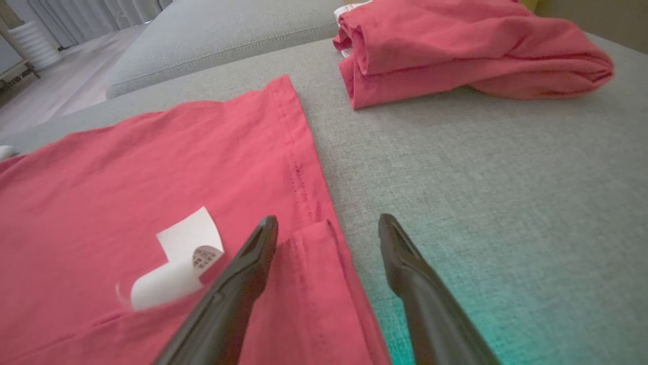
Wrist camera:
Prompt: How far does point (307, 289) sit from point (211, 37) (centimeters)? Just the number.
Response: 55.4

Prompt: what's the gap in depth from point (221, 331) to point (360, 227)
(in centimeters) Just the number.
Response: 5.1

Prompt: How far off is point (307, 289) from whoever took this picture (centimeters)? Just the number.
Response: 9.6

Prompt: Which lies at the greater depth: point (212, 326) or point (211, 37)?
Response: point (211, 37)

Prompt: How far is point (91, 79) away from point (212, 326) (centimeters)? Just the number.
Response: 245.7

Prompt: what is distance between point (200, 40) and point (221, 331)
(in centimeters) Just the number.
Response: 57.4

